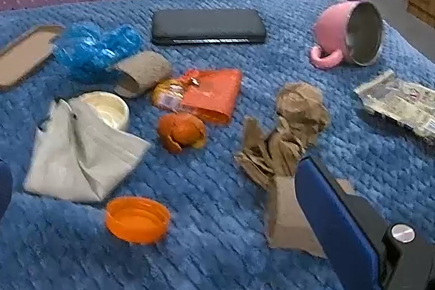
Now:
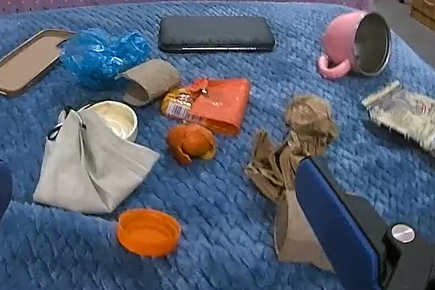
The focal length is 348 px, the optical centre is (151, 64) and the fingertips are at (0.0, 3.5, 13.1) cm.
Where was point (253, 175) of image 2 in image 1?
[244, 163]
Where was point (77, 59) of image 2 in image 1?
[69, 51]
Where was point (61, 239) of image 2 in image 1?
[51, 228]
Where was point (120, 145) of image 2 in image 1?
[111, 135]
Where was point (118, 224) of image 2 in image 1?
[107, 212]
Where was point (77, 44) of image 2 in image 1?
[68, 37]
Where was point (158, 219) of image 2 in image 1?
[147, 206]
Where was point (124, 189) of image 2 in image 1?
[114, 178]
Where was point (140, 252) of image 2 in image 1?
[129, 240]
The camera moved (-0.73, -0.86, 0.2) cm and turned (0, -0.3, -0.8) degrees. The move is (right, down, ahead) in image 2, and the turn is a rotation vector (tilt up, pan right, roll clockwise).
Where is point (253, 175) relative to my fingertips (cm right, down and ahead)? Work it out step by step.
In image 1: (244, 163)
Lens distortion: too large to triangulate
Estimated depth ≈ 23.2 cm
Right of the camera ≈ 7.4 cm
Down from the camera ≈ 8.0 cm
Offset = (right, down, depth) - fingertips = (7.4, 8.0, 23.2) - (0.0, 3.5, 13.1) = (7.4, 4.5, 10.1) cm
Would closing now pinch that exact spot? no
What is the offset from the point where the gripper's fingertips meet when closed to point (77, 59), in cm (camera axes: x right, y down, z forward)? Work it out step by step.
In image 1: (69, 51)
Lens distortion: small
Corrected for the turn = (69, 51) rotated by (0, 0.3, 0.8) degrees = (71, 50)
Parallax in y = 50 - 59 = -9 px, too small to triangulate
Estimated depth ≈ 35.9 cm
Right of the camera = (x - centre x) × depth / focal length = (77 - 151) × 35.9 / 348 = -7.6 cm
Down from the camera = (y - centre y) × depth / focal length = (59 - 64) × 35.9 / 348 = -0.5 cm
Offset = (right, down, depth) - fingertips = (-7.6, -0.5, 35.9) - (0.0, 3.5, 13.1) = (-7.6, -4.0, 22.8) cm
Would closing now pinch that exact spot? no
